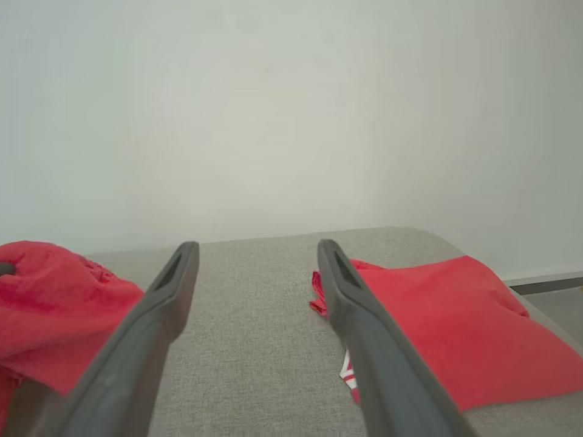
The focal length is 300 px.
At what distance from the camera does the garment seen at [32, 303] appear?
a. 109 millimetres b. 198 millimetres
b.
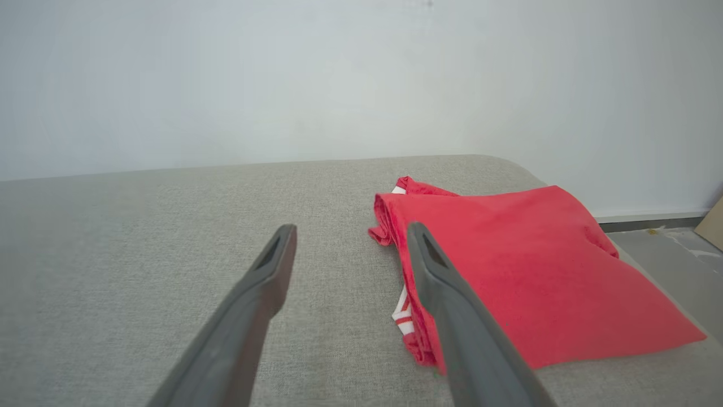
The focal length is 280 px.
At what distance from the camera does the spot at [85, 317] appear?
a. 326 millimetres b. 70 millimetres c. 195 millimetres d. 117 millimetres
c.
